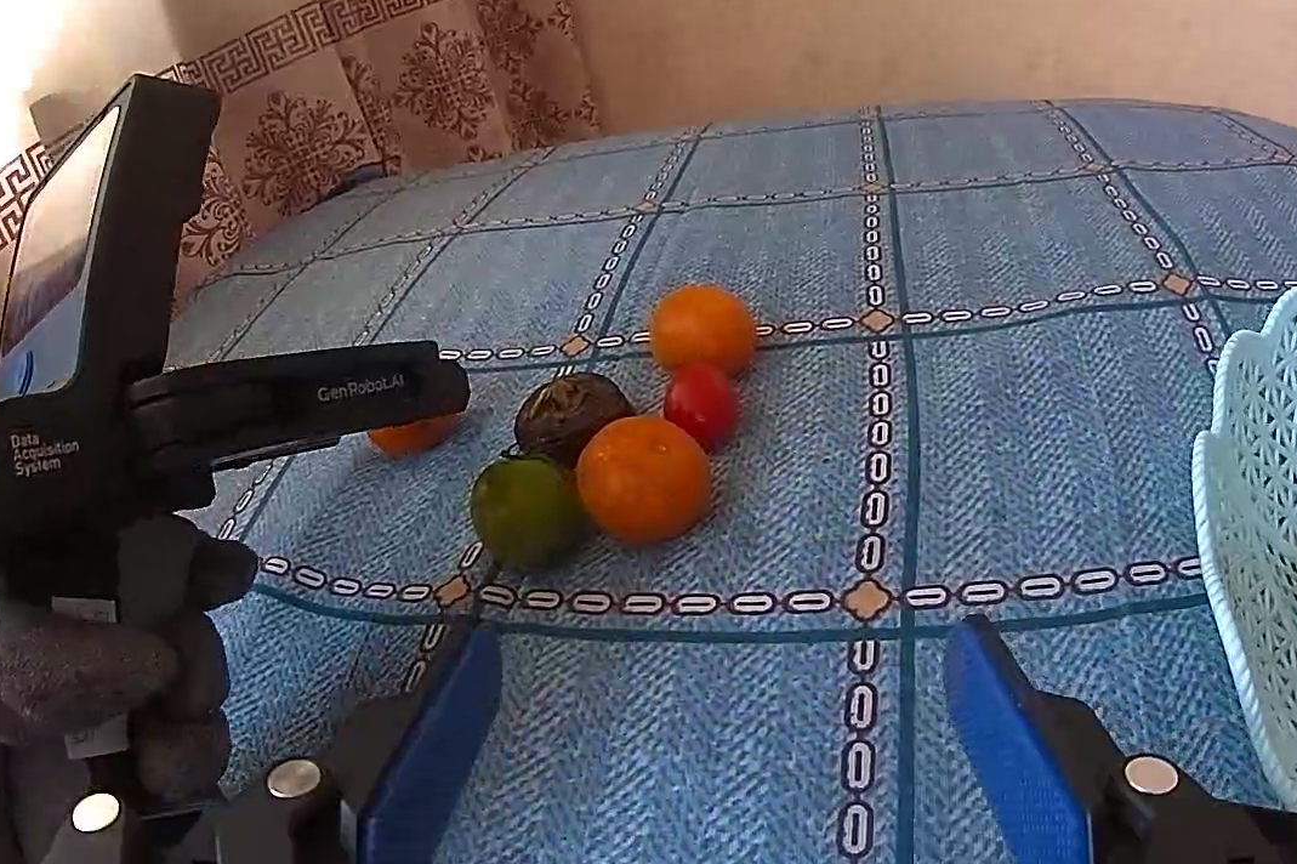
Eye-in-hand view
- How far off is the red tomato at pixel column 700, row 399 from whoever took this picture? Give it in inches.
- Looks like 9.6 inches.
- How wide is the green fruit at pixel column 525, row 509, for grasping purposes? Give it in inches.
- Close to 1.3 inches.
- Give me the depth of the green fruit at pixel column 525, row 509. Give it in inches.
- It's roughly 8.4 inches from the lens.
